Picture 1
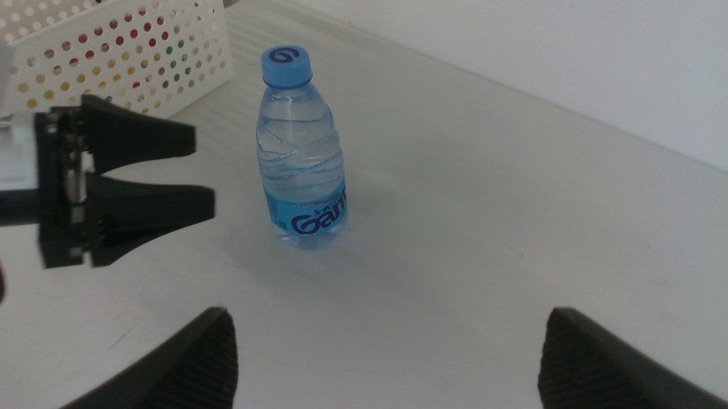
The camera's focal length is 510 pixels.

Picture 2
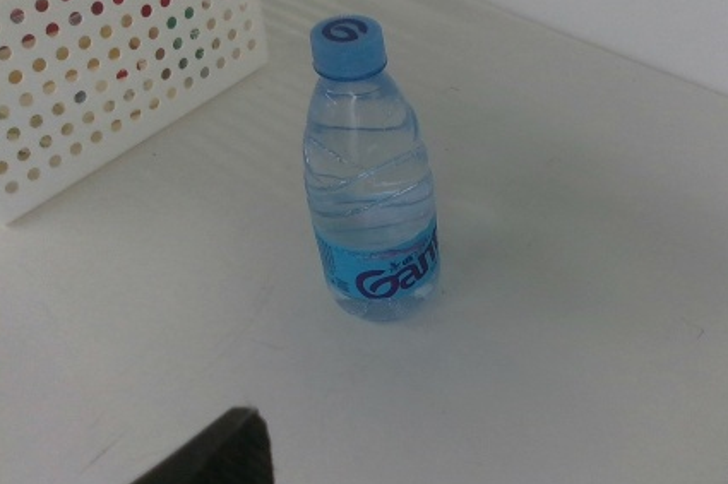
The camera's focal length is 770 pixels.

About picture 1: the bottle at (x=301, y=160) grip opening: 5.9 cm.
